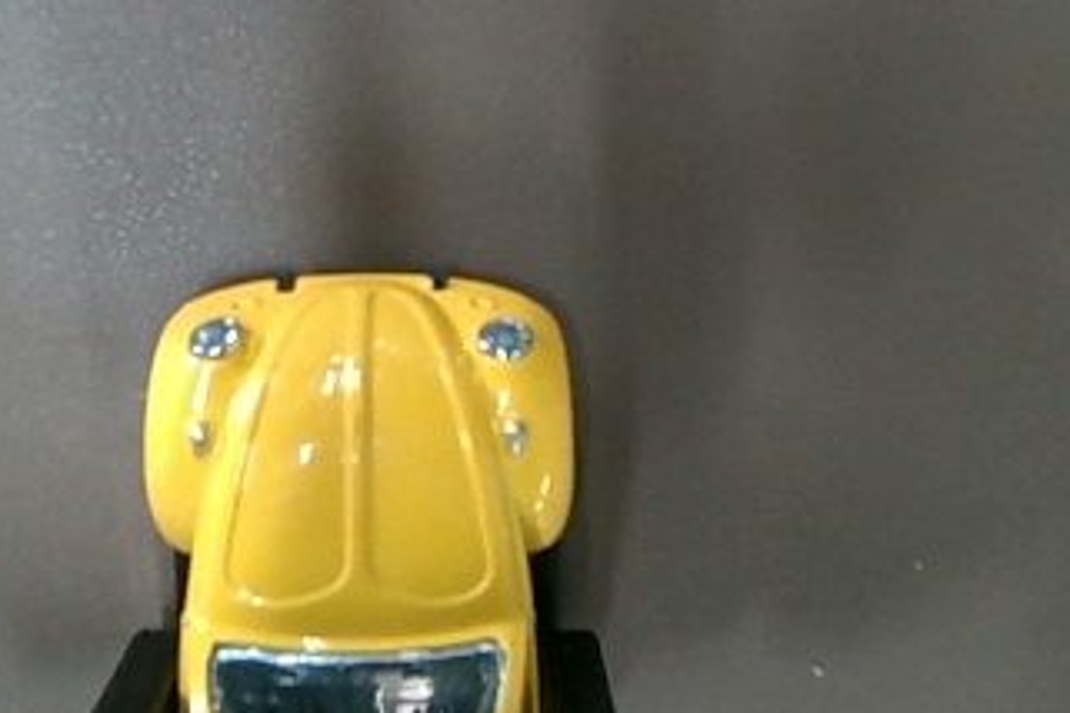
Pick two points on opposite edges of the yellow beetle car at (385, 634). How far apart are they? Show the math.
Real span ≈ 3.6 cm
Opposite edges: (181, 634), (535, 634)
Span in the image = 535 − 181 = 354 px
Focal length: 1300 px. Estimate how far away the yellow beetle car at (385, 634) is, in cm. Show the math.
Depth = focal length × real span / span in the image = 1300 × 3.6 / 354 = 13.2 cm
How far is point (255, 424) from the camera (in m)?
0.134
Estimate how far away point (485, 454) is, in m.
0.136
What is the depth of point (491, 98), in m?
0.150
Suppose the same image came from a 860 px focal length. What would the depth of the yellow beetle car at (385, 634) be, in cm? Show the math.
Depth = focal length × real span / span in the image = 860 × 3.6 / 354 = 8.7 cm
